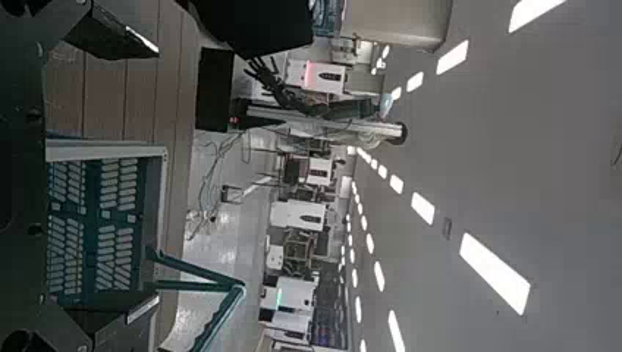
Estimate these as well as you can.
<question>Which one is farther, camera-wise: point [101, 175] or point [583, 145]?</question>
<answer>point [583, 145]</answer>
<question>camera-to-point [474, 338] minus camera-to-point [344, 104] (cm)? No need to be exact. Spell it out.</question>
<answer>seventy-six centimetres</answer>
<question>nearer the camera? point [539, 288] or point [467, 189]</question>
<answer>point [539, 288]</answer>
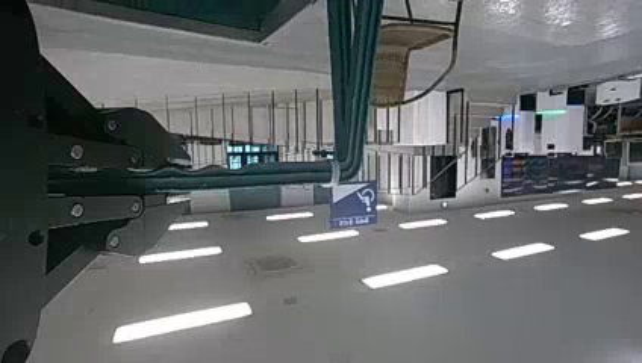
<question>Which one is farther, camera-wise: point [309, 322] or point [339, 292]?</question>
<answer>point [339, 292]</answer>
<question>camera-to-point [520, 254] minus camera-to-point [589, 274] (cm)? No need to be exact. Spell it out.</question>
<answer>seventy centimetres</answer>
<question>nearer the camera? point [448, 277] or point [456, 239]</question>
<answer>point [448, 277]</answer>
